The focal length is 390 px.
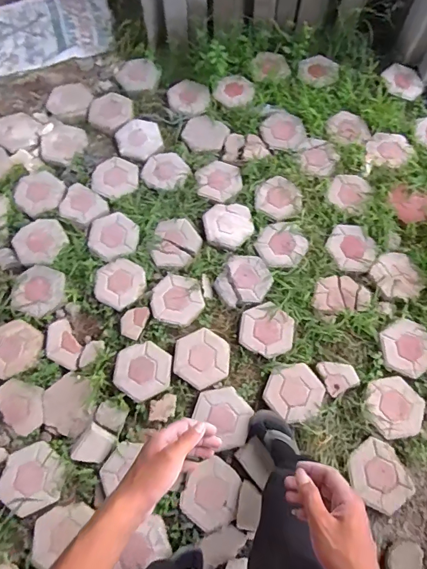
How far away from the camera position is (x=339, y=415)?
4.487ft

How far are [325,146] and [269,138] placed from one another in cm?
25.6

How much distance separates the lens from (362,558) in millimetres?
397

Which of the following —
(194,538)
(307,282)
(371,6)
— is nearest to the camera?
(194,538)

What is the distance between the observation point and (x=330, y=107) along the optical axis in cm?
175.7

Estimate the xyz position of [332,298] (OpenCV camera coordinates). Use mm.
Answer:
(459, 54, 1501)

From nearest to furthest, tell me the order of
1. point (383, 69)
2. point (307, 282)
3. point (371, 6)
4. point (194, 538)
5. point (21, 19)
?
1. point (194, 538)
2. point (307, 282)
3. point (371, 6)
4. point (383, 69)
5. point (21, 19)

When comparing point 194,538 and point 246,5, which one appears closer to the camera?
point 194,538

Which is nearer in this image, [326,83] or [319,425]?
[319,425]

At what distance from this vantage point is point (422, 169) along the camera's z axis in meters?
1.644

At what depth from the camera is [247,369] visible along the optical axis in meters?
1.455

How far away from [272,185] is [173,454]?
4.557 feet

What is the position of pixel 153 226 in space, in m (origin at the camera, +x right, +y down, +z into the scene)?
(-0.255, -0.247, 1.655)

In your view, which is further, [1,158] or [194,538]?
[1,158]

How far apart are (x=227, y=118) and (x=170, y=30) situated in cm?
52.5

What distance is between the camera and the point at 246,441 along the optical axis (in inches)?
52.65

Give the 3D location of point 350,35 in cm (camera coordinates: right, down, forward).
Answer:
(63.7, -116.1, 178.5)

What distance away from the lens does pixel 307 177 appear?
1.638 m

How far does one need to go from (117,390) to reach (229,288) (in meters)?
0.557

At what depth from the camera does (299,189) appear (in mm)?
1637

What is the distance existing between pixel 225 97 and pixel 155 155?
454 mm

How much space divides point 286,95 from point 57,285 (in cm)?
133.7

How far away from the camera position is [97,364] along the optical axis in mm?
1455
